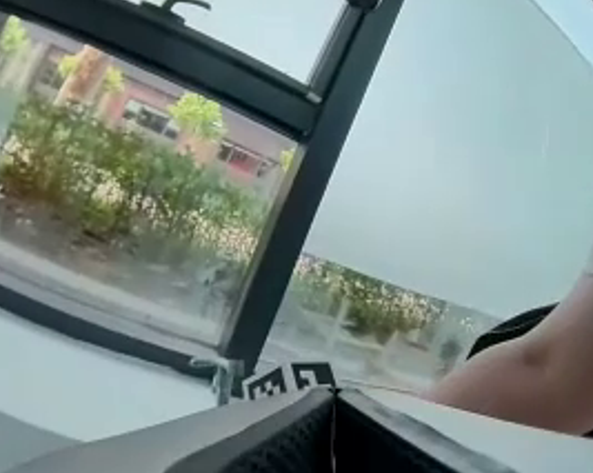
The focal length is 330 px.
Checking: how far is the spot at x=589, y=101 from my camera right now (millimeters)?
1107 mm.
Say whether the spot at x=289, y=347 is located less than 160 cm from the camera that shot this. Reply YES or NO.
YES.
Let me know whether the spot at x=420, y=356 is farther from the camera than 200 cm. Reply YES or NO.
NO.
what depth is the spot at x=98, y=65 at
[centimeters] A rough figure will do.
69 cm.
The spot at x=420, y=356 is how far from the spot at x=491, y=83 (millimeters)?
926 mm.
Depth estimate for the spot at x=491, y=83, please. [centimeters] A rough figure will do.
94 cm.
